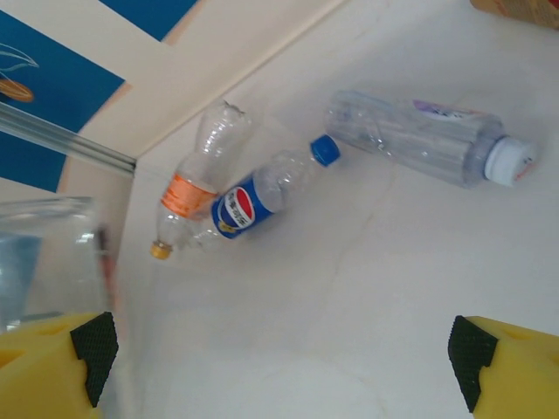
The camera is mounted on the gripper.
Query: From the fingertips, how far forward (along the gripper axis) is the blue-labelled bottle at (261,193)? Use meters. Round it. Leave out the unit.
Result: 0.28
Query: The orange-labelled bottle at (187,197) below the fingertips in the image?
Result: no
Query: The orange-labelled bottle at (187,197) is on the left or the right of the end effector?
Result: left
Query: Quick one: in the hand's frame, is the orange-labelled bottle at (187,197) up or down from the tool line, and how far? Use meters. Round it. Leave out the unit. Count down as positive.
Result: 0.13
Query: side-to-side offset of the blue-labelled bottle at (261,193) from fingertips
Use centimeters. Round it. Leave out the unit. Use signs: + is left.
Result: 2
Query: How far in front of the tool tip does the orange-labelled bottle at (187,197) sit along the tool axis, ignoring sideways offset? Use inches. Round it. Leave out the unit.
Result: 15
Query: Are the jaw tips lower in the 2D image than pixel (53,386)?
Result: no
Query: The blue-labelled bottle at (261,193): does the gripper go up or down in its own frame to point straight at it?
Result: down
